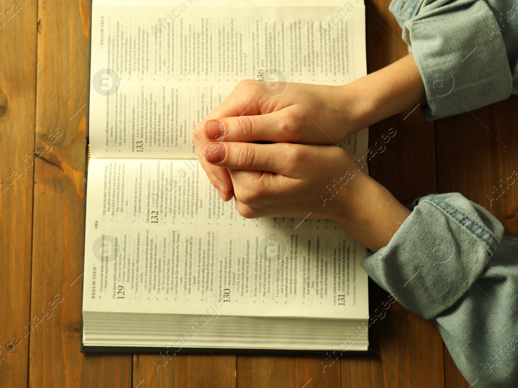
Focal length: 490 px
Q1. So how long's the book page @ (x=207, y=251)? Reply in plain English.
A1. close to 21.6 cm

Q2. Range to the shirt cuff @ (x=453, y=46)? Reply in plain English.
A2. 34.3 cm, roughly.

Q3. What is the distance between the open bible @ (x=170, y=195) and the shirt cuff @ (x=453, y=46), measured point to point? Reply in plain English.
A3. 22.7 cm

